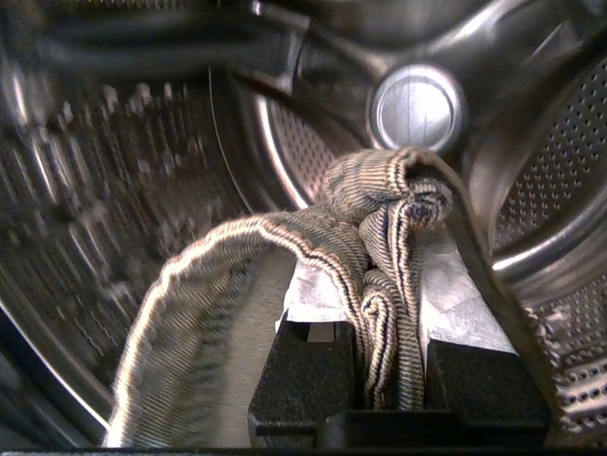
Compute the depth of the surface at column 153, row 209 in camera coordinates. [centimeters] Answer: 38.9 centimeters
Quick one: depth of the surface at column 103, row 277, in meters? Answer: 0.352 meters
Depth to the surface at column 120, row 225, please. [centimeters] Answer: 37.1 centimeters
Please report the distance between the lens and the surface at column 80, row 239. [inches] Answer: 13.7 inches
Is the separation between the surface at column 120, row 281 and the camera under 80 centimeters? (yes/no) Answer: yes
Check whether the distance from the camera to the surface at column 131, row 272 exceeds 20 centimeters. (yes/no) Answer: yes
